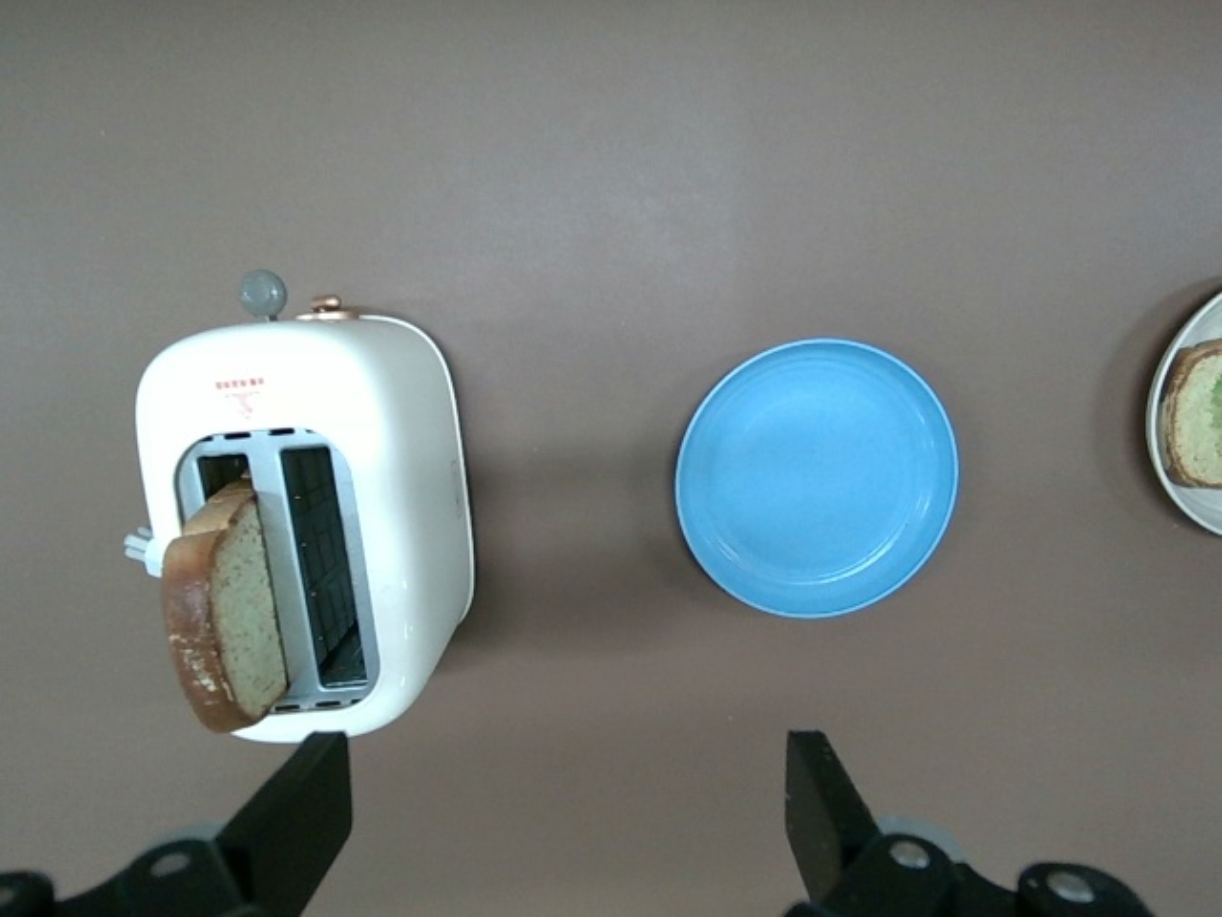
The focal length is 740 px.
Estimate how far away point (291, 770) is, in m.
0.131
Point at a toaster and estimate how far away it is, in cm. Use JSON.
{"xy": [329, 405], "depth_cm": 36.0}
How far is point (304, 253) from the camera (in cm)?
49.9
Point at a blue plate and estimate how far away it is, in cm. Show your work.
Pixel: (816, 478)
Edges: (676, 477), (957, 477)
Size in the image = 957 − 676 = 281 px
Real size ≈ 19.7 cm
Distance from the camera = focal length × real size / size in the image = 740 × 19.7 / 281 = 51.9 cm
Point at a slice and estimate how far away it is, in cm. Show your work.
Pixel: (218, 606)
Edges: (202, 508), (239, 727)
Size in the image = √((239 − 202)² + (727 − 508)²) = 222 px
Real size ≈ 10.3 cm
Distance from the camera = focal length × real size / size in the image = 740 × 10.3 / 222 = 34.3 cm
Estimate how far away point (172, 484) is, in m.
0.366
